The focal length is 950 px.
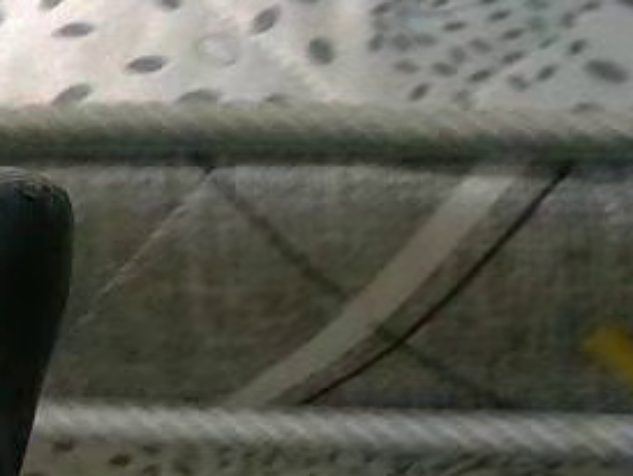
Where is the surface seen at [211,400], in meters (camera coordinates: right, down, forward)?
(-0.024, 0.037, 0.220)

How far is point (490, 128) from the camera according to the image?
0.189 metres

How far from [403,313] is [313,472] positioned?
6.9 centimetres

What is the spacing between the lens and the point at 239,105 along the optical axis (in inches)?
7.84

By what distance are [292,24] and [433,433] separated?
3.86 inches

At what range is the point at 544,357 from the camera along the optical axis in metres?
0.203

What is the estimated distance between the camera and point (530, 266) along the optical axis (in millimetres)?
192

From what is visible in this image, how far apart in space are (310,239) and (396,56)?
45 mm

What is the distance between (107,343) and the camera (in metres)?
0.214

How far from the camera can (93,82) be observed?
208 millimetres

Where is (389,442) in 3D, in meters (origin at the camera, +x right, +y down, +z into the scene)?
(0.016, 0.046, 0.219)

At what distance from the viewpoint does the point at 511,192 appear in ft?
0.617

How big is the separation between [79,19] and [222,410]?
0.098 metres

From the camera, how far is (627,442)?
0.213 metres

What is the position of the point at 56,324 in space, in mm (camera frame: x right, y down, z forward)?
(-28, 9, 104)

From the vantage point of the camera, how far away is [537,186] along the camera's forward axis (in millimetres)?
187

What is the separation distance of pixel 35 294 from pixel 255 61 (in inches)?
4.91

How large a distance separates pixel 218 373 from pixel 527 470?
0.269 ft
